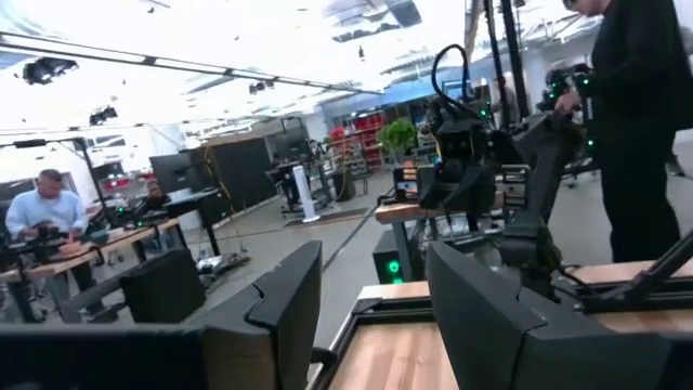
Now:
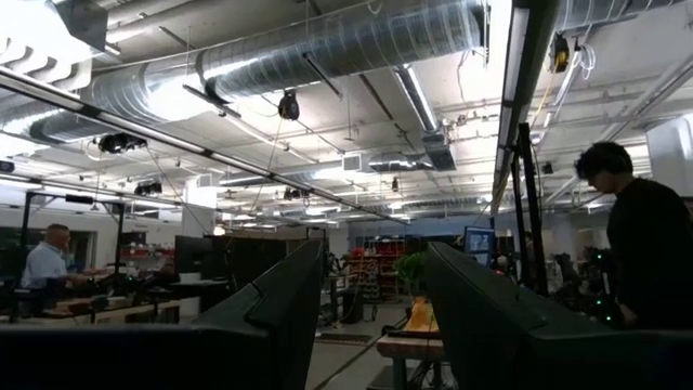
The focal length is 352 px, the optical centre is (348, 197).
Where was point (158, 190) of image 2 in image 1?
[114, 115]
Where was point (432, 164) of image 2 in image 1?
[397, 21]
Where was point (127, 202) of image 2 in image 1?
[85, 135]
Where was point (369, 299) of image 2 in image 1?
[358, 175]
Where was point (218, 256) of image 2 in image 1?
[200, 168]
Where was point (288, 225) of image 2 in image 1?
[262, 122]
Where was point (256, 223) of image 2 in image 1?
[228, 127]
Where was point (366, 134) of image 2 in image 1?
[321, 2]
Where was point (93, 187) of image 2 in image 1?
[41, 128]
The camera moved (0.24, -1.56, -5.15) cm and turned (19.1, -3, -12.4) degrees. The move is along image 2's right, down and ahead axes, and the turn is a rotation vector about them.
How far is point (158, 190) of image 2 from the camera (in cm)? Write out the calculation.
Same point in image 1: (114, 115)
Lens distortion: small
Without the rotation = (114, 115) rotated by (-19.1, 3, 12.4) degrees = (158, 191)
Shift in y = 191 - 190 = 1 px, too small to triangulate
Estimated depth ~ 547.9 cm
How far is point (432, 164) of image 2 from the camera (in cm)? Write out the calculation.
Same point in image 1: (397, 21)
Lens distortion: small
Without the rotation = (397, 21) rotated by (-19.1, 3, 12.4) degrees = (432, 164)
Shift in x = 432 - 432 = 0 px, too small to triangulate
Estimated depth ~ 535.7 cm
